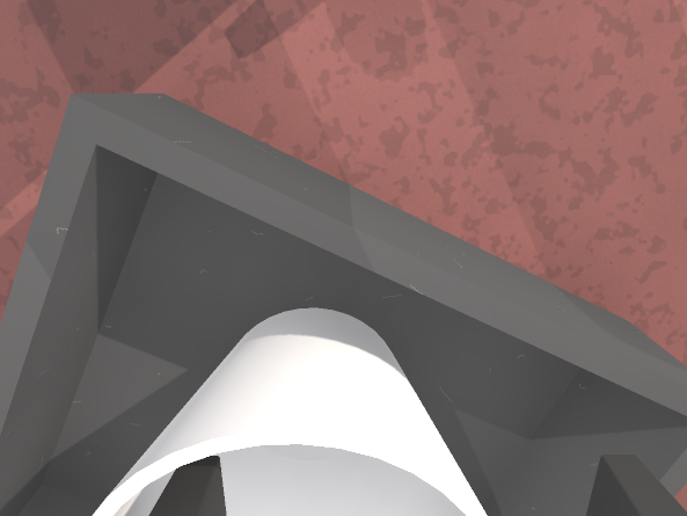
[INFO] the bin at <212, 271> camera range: 157 mm.
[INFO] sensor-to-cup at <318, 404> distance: 93 mm.
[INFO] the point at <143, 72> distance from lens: 142 mm.
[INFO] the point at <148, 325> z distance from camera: 163 mm.
